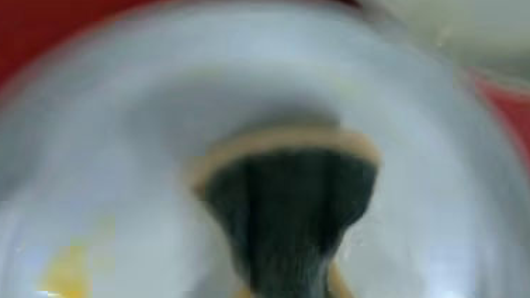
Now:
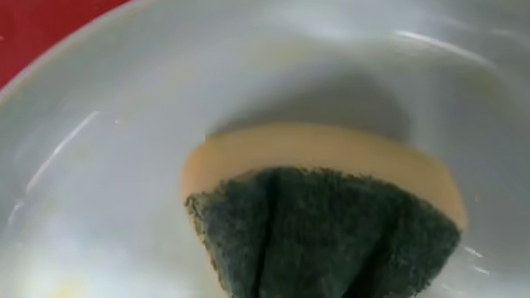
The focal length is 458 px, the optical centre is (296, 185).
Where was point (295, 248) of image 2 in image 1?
moved
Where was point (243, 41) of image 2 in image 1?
[185, 61]
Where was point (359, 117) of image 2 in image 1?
[274, 111]
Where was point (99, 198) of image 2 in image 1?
[85, 185]
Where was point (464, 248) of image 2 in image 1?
[370, 207]
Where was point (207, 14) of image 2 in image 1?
[157, 44]
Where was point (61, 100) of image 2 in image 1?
[56, 110]
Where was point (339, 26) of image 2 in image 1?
[252, 46]
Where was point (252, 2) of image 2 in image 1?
[188, 34]
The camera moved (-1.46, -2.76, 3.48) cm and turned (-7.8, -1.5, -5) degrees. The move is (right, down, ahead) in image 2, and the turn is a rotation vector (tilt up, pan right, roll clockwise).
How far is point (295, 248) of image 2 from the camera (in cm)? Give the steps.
In image 1: it moved, so can't triangulate
Estimated depth: about 8.5 cm
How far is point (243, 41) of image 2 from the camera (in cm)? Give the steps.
In image 1: (185, 61)
Lens distortion: small
Without the rotation = (185, 61) rotated by (7.8, 1.5, 5) degrees = (207, -17)
Disparity in y = -17 - 41 = -58 px
Pixels from centre = -17 - 185 = -202 px
Depth = (focal length * move down - pixels from centre * move ahead) / disparity = (458 * (-2.76) - (-202) * 3.48) / (-58) = (-1264.08 - (-702.96)) / (-58) = -561.12 / (-58) = 9.7 cm
